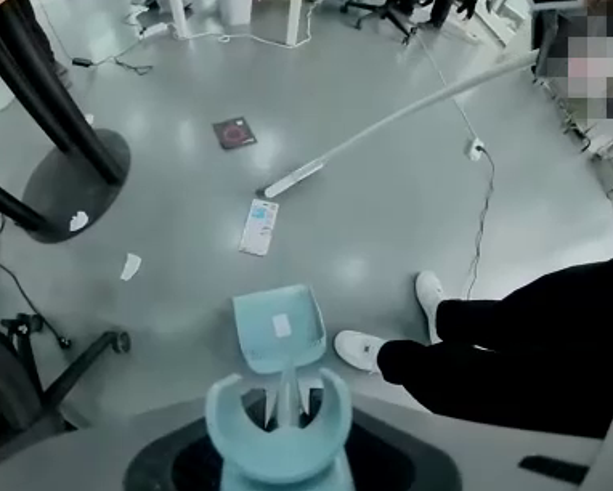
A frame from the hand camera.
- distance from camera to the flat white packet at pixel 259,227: 82.4 cm
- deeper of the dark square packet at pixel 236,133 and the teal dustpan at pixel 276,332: the dark square packet
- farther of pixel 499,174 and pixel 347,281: pixel 499,174
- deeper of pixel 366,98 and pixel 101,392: pixel 366,98
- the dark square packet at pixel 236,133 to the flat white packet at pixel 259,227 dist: 45.2 cm
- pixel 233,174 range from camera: 88.7 cm
